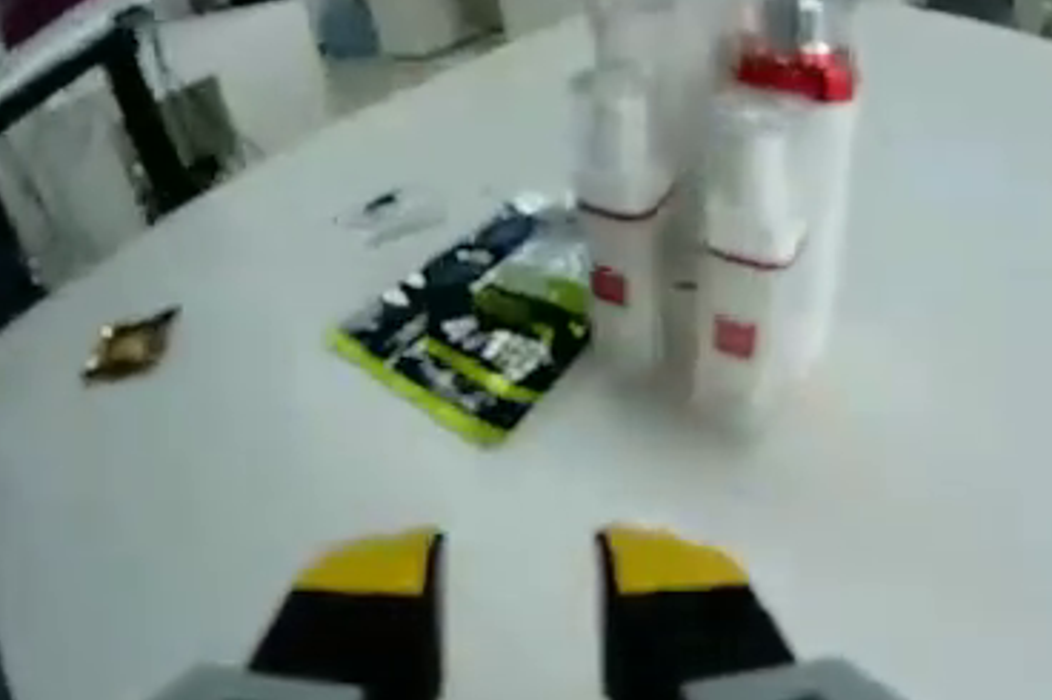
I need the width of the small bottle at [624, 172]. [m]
about 0.027 m
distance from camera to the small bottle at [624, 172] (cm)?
about 18.1 cm
